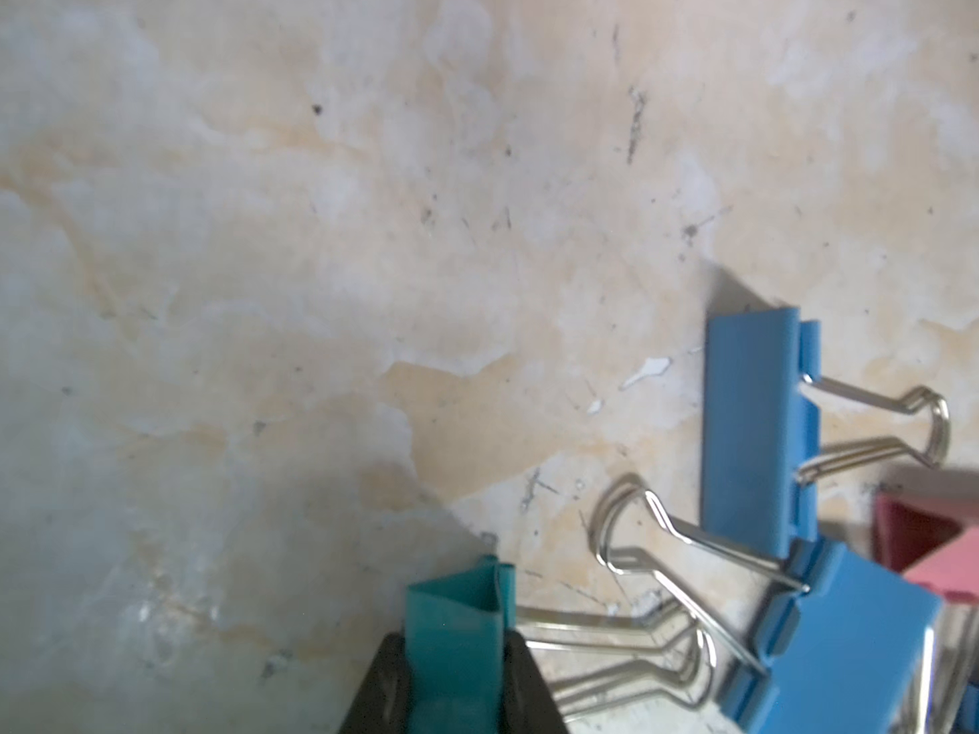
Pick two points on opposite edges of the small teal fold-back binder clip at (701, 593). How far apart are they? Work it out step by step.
Actual size ≈ 8.5 cm
Edges: (589, 531), (899, 703)
Apparent size = √((899 - 589)² + (703 - 531)²) = 355 px
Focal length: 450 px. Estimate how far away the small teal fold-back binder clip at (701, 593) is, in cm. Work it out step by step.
Distance = focal length × actual size / apparent size = 450 × 8.5 / 355 = 10.8 cm
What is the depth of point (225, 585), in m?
0.091
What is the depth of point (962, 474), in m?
0.132
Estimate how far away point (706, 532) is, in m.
0.113
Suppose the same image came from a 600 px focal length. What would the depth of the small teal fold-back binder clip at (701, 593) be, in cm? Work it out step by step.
Distance = focal length × actual size / apparent size = 600 × 8.5 / 355 = 14.4 cm
